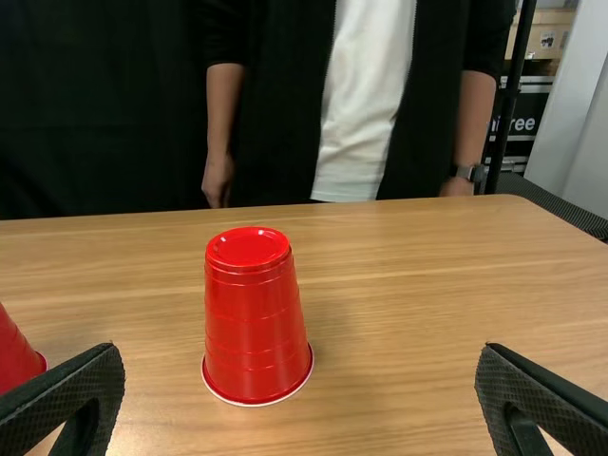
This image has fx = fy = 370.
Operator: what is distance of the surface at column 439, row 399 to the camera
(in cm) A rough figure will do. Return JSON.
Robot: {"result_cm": 28}
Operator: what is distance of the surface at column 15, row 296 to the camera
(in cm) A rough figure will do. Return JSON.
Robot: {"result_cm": 41}
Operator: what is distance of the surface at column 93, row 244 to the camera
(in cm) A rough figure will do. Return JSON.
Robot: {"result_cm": 52}
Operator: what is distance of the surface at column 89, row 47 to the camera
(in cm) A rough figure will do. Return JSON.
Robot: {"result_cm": 65}
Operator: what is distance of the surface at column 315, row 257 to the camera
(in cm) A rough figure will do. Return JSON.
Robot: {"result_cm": 47}
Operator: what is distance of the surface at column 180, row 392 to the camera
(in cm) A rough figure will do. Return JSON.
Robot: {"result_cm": 29}
